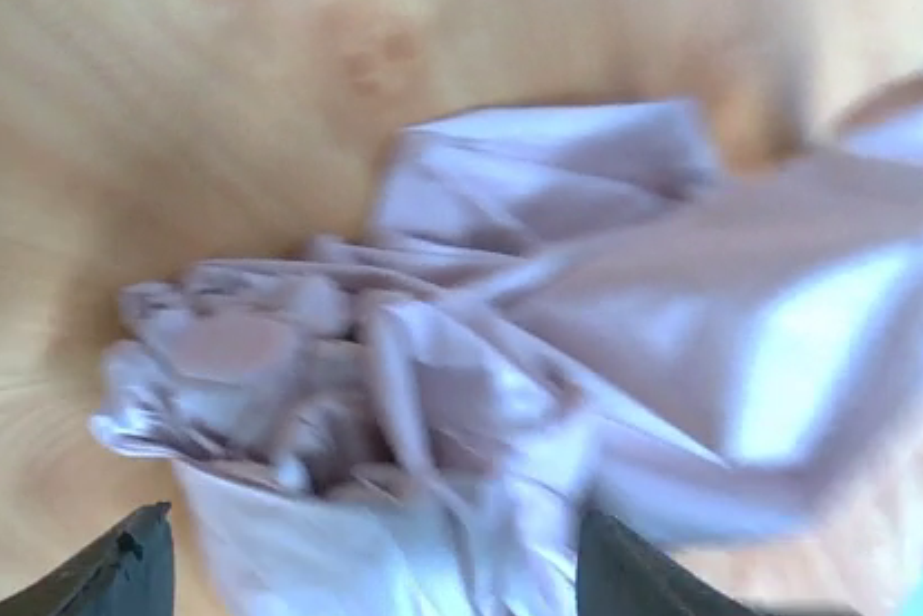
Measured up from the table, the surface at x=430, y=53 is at 0.0 in.
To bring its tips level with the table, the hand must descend 2.8 in.
